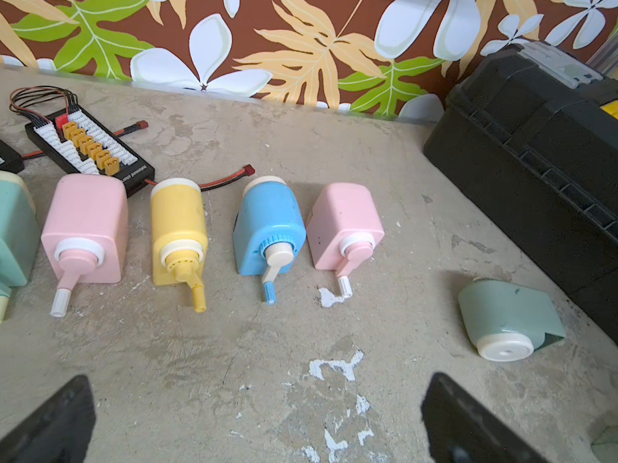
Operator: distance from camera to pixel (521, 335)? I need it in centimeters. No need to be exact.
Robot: 37cm, roughly.
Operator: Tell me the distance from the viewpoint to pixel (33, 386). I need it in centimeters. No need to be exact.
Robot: Estimated at 24cm.
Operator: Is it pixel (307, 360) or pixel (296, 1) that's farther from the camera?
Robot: It would be pixel (296, 1).
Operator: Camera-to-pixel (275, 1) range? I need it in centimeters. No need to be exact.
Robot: I'd estimate 47cm.
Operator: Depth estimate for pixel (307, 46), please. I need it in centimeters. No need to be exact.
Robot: Roughly 53cm from the viewpoint.
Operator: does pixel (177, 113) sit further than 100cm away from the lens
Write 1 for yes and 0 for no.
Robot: 0
